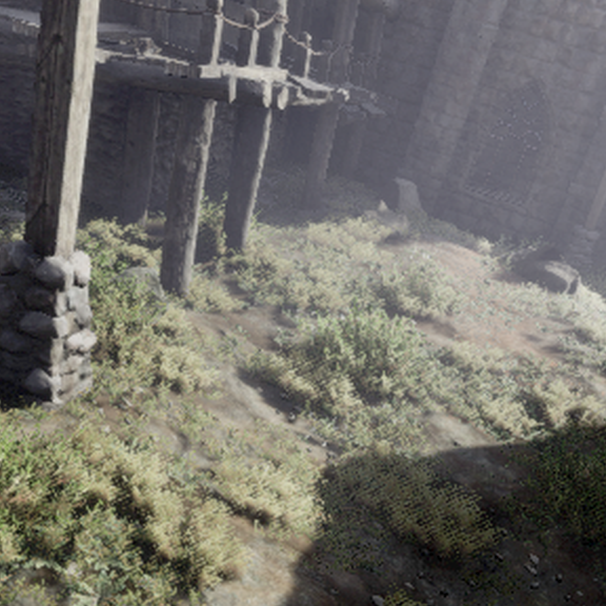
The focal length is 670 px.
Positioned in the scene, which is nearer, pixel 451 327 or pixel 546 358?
pixel 546 358

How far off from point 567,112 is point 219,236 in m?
12.4

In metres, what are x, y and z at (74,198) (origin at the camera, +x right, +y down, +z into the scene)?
(-1.75, -0.75, 5.22)

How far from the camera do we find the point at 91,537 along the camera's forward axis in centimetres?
389

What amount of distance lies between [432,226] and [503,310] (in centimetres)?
448

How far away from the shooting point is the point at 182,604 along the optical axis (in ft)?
12.3

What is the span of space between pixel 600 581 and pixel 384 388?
3250 mm

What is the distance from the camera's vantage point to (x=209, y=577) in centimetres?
392

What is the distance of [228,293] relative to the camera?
1007 cm

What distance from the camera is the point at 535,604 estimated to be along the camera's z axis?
5.73m

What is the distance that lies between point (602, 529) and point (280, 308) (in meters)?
5.35

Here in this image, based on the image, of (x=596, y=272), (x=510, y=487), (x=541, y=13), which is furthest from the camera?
(x=541, y=13)

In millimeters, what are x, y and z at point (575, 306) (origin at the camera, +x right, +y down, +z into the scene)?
(4977, 207, 13180)

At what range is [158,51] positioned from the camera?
1142 cm

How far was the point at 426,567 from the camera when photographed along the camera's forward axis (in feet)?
18.7

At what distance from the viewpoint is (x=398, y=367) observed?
8993mm

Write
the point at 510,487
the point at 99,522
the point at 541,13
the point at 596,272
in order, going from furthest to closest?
the point at 541,13, the point at 596,272, the point at 510,487, the point at 99,522

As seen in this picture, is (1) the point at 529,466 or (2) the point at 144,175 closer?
(1) the point at 529,466

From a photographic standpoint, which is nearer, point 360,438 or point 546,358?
point 360,438

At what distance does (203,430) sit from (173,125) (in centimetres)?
857

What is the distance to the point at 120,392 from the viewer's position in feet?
19.9

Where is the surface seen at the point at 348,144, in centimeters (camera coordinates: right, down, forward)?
(115, -416, 2004)

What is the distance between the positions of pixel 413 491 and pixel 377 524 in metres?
0.93
